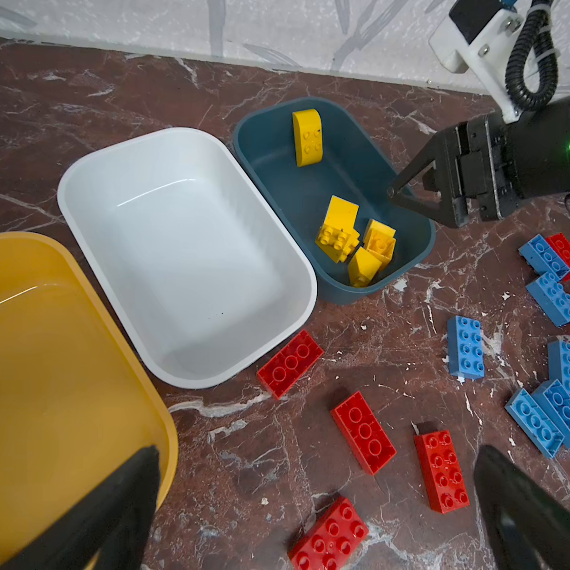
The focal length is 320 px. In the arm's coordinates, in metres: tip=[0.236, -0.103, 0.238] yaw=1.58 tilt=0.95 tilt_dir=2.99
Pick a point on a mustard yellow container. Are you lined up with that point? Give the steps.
Mustard yellow container: pixel (12, 402)
Where the gripper would land if it went straight down: (257, 462)
Offset right in the picture ~ -0.208 m
Offset up in the picture ~ 0.044 m
Picture right, in the arm's axes = (cos(yaw), sin(yaw)) = (cos(1.58), sin(1.58)) = (-0.009, 1.000)
Picture up, in the arm's axes = (-sin(yaw), cos(yaw)) = (-1.000, -0.009)
Move = offset right * picture right + offset up * picture up = -0.208 * (-0.009, 1.000) + 0.044 * (-1.000, -0.009) = (-0.042, -0.208) m
Goal = tip + move = (0.236, -0.103) + (-0.042, -0.208) = (0.194, -0.311) m
Distance to move = sqrt((-0.042)**2 + (-0.208)**2) = 0.212 m
Lined up (within 0.02 m)? 0.212 >= 0.02, so no
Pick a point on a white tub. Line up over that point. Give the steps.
White tub: pixel (202, 270)
Where the gripper would land if it went straight down: (257, 462)
Offset right in the picture ~ -0.073 m
Offset up in the picture ~ 0.177 m
Picture right, in the arm's axes = (cos(yaw), sin(yaw)) = (cos(1.58), sin(1.58)) = (-0.009, 1.000)
Picture up, in the arm's axes = (-sin(yaw), cos(yaw)) = (-1.000, -0.009)
Move = offset right * picture right + offset up * picture up = -0.073 * (-0.009, 1.000) + 0.177 * (-1.000, -0.009) = (-0.176, -0.075) m
Goal = tip + move = (0.236, -0.103) + (-0.176, -0.075) = (0.060, -0.178) m
Distance to move = sqrt((-0.176)**2 + (-0.075)**2) = 0.191 m
Lined up before the move (within 0.02 m)? 0.191 >= 0.02, so no
